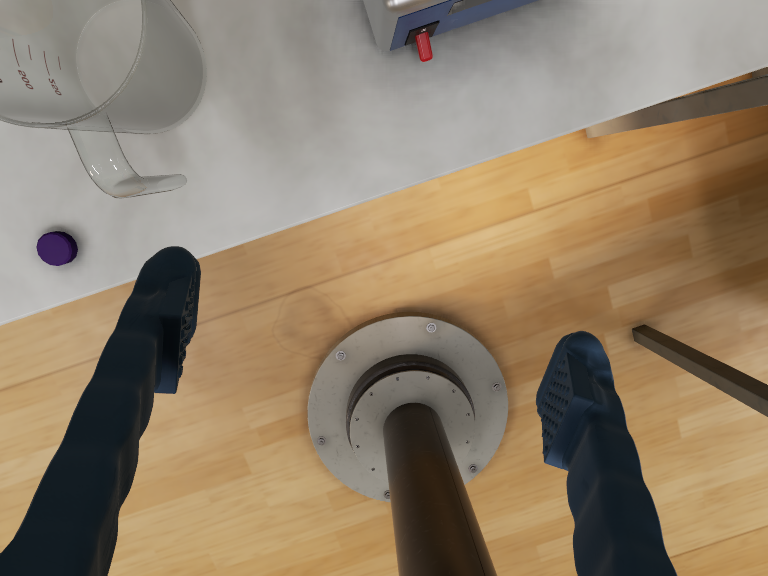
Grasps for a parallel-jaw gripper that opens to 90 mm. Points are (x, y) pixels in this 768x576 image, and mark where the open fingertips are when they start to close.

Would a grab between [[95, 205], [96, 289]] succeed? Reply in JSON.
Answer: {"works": false, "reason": "misses"}

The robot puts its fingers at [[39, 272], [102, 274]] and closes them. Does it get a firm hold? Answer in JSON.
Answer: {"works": false, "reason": "slips"}

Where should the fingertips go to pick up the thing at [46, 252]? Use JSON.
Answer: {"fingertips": [[50, 218], [71, 276]]}

